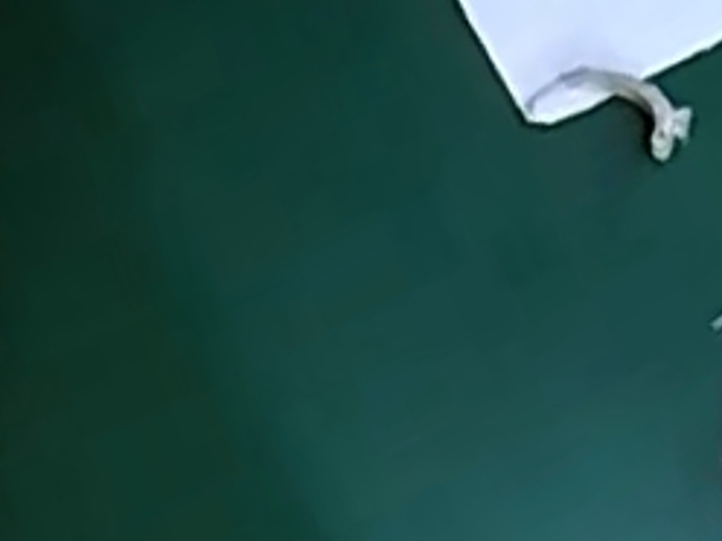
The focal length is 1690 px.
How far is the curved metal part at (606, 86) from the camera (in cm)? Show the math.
Edges: (542, 87), (689, 136)
Real span ≈ 2.3 cm
Apparent span = √((689 − 542)² + (136 − 87)²) = 155 px
Depth = focal length × real span ÷ apparent span = 1690 × 2.3 ÷ 155 = 25.1 cm
